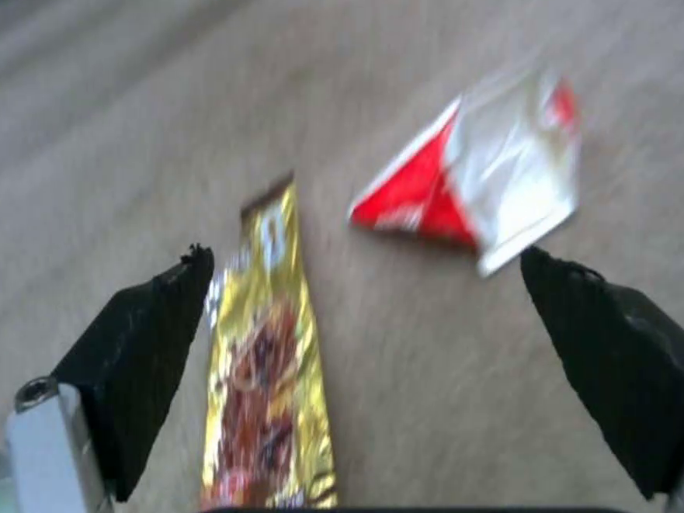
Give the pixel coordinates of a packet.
(485, 173)
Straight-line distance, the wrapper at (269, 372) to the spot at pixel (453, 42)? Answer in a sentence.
The vector from the wrapper at (269, 372) to the spot at pixel (453, 42) has a length of 0.277 metres.
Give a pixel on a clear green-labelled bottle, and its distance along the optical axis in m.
No clear green-labelled bottle in view, so I can't say.
